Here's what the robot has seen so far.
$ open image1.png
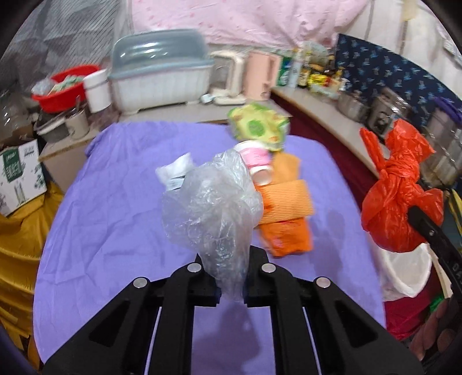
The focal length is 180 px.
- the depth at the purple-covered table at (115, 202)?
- roughly 10.9 inches
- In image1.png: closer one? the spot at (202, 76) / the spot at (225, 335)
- the spot at (225, 335)
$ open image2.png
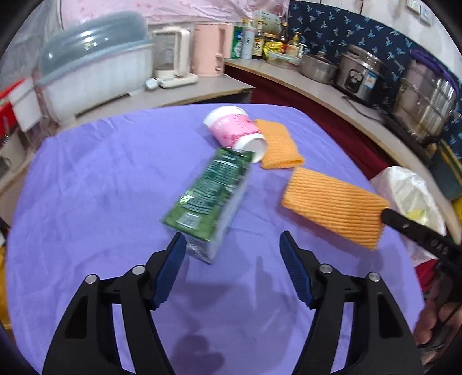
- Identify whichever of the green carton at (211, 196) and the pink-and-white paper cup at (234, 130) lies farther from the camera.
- the pink-and-white paper cup
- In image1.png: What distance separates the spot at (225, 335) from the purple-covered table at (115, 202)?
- roughly 11.2 inches
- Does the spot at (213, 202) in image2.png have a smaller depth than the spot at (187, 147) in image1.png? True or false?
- true
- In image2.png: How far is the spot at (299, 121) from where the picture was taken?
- roughly 15.3 inches
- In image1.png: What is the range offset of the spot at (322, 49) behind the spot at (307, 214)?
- roughly 22.0 inches
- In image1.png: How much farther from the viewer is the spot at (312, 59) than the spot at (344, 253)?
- roughly 23.0 inches
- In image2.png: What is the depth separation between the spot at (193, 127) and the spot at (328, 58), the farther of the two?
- roughly 18.7 inches
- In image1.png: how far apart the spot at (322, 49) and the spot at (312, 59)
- roughly 5.6 inches
